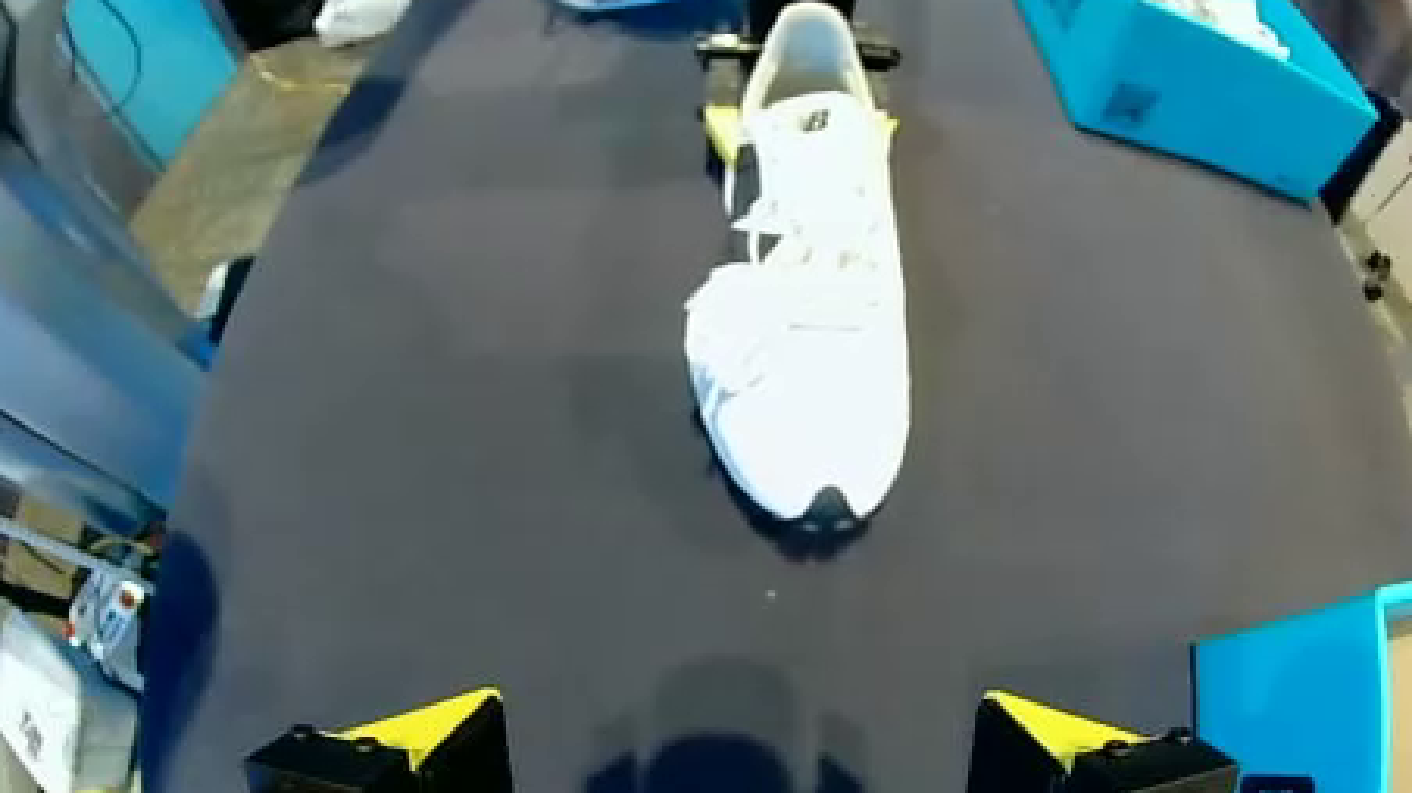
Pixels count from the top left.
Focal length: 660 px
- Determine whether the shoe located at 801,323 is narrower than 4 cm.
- no
